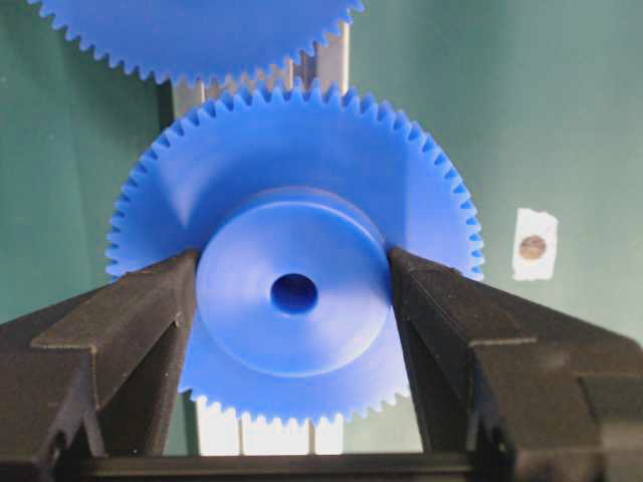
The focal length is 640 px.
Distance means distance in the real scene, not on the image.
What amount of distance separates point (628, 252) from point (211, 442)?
0.204 meters

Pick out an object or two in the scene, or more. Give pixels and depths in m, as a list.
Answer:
- small gear [293,291]: 0.165 m

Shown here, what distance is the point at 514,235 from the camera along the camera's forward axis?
27.7 cm

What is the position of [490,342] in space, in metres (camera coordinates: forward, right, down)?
(0.098, 0.028, 0.016)

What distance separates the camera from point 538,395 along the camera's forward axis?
8.6 cm

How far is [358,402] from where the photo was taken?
0.579ft

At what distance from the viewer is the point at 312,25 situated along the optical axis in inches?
7.71

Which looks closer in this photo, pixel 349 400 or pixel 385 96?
pixel 349 400

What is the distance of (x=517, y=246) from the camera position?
0.279 meters

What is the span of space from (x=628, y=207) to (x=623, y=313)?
53 mm

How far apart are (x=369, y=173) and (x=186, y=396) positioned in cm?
18.5

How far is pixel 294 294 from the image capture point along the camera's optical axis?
0.540 ft

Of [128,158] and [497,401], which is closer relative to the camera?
[497,401]

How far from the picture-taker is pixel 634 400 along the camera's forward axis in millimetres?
81

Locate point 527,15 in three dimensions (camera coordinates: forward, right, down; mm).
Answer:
(243, 83, -84)

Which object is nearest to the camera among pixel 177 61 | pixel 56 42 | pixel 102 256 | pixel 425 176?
pixel 425 176

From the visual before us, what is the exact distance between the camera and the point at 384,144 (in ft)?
0.512

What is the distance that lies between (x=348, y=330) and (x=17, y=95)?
0.177 m
